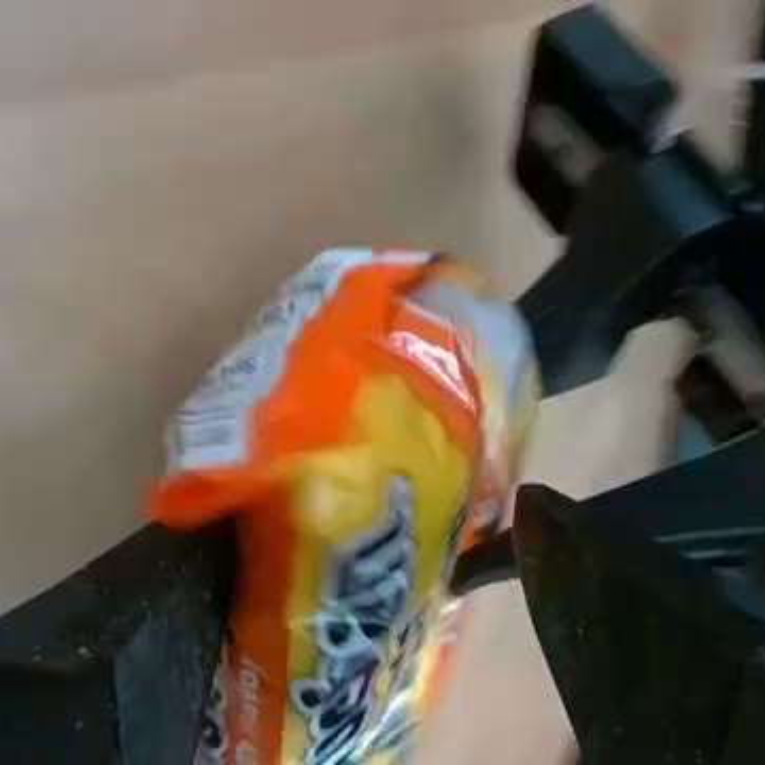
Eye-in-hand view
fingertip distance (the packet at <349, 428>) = 21 mm
